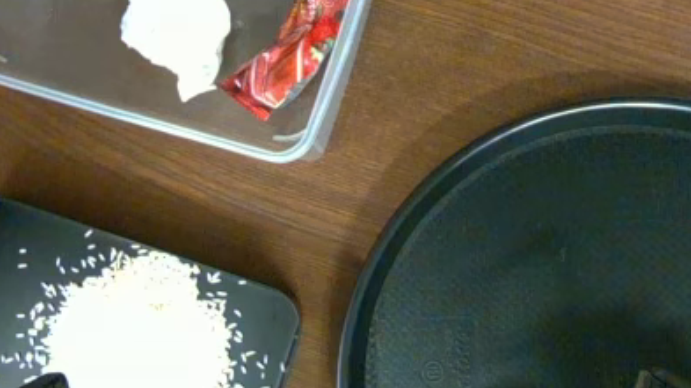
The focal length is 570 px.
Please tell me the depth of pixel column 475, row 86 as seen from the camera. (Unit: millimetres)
389 millimetres
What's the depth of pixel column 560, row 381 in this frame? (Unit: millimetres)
363 millimetres
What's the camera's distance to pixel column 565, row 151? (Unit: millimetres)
373 millimetres
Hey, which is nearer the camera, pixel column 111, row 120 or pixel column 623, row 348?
pixel column 623, row 348
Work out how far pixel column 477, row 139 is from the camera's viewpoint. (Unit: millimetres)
369 millimetres
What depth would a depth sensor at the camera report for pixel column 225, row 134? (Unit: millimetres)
410 millimetres
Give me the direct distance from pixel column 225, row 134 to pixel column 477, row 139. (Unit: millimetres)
176 millimetres
